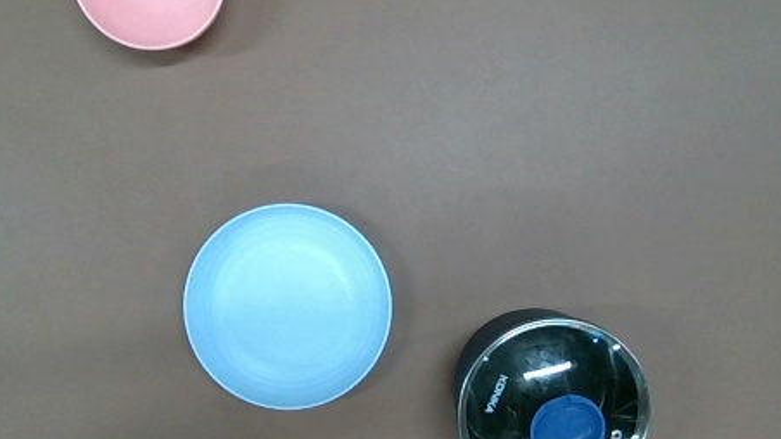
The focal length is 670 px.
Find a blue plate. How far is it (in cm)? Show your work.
Position in the image: (287, 301)
Endpoints: (184, 306), (391, 306)
Apparent span = 391 − 184 = 207 px
Real span ≈ 19.8 cm
Depth = focal length × real span / apparent span = 670 × 19.8 / 207 = 64.1 cm
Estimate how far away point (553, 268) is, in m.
0.66
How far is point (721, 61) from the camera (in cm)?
63.0
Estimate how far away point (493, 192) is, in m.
0.65
